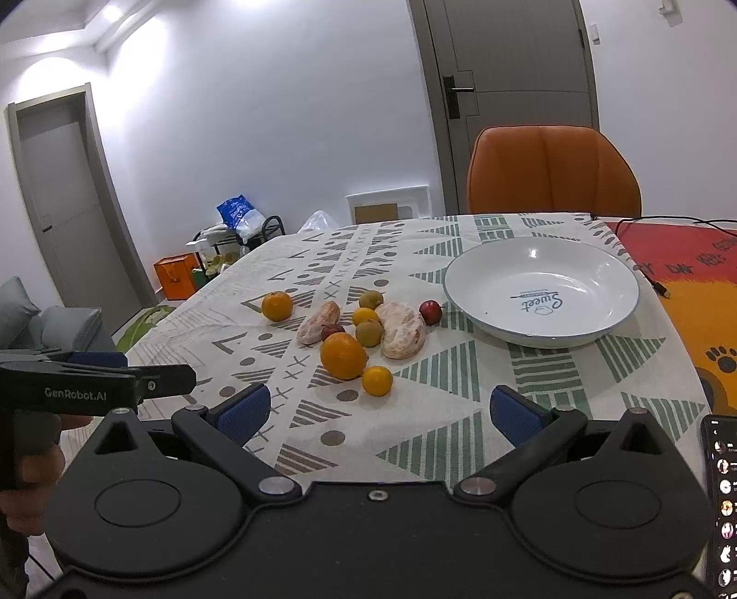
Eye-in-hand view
For this image, is the camera closer to the spot at pixel 142,56 or not, when compared with the spot at pixel 141,278? (yes/no) Answer: yes
Give me the depth of the spot at pixel 318,369. I need it in millimetres. Just the number. Answer: 319
What's the range from the camera to the spot at pixel 542,68, in millimetres? Just the number. Answer: 1271
Which one is more distant from the lens: the spot at pixel 242,455 or the spot at pixel 293,292? Answer: spot at pixel 293,292
